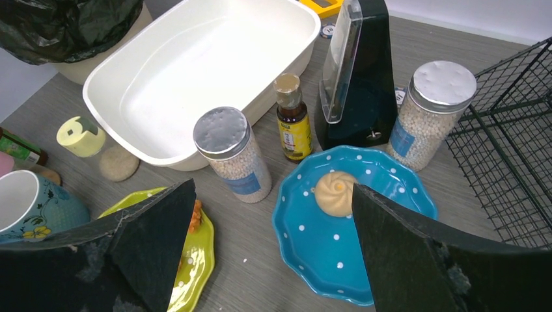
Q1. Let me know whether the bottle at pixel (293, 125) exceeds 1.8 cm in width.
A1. yes

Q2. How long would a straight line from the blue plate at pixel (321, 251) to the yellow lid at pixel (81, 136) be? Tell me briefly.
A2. The distance is about 34.1 cm.

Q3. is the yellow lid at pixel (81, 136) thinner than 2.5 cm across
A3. no

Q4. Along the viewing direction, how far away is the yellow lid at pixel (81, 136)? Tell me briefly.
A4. The camera is 36.3 cm from the yellow lid at pixel (81, 136).

